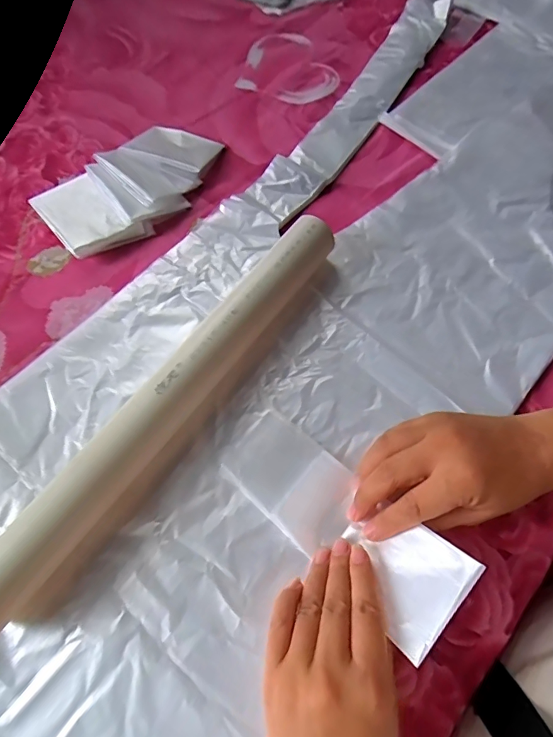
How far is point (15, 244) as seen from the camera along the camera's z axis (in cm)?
39.3

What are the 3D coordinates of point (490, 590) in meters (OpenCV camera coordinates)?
(0.141, 0.146, 0.283)

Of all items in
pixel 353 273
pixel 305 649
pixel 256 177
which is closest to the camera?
pixel 305 649

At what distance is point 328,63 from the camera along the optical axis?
48.7 centimetres

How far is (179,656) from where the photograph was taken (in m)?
0.263

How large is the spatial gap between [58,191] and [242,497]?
1.061 ft

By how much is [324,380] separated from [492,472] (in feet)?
0.437

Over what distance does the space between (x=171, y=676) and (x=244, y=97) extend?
0.525m

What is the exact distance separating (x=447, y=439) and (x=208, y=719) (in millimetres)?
214

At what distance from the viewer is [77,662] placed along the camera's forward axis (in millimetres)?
262

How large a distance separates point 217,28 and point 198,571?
593 millimetres

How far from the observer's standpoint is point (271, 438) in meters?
0.314

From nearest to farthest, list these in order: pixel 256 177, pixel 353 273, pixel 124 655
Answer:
pixel 124 655 → pixel 353 273 → pixel 256 177

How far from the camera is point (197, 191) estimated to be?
1.366 ft

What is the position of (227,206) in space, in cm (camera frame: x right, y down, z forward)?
(-4.5, -15.0, 39.8)

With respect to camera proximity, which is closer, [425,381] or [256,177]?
[425,381]

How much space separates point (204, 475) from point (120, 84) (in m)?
0.446

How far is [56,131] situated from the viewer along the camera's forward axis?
0.451 metres

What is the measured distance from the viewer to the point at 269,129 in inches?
17.69

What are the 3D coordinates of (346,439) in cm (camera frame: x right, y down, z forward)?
(5.1, 5.2, 31.9)

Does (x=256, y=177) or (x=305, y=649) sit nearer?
(x=305, y=649)

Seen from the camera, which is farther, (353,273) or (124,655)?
(353,273)

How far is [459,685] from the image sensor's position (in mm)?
266
